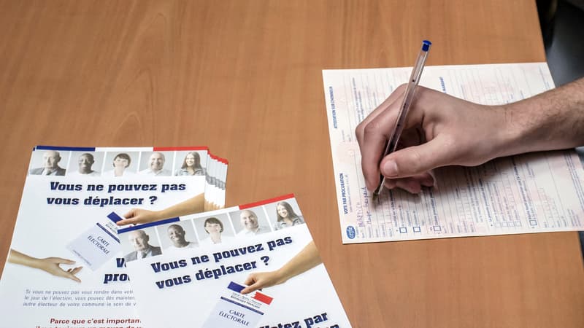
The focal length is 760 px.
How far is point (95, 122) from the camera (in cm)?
67.1
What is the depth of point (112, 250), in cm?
60.9
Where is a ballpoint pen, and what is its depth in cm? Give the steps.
Location: (404, 110)
Edge pixels: (374, 200), (427, 40)
Size in pixels = √((427 − 374)² + (200 − 40)²) = 169 px
Real size ≈ 13.2 cm
Depth = focal length × real size / size in pixels = 760 × 13.2 / 169 = 59.4 cm
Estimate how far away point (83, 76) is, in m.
0.694
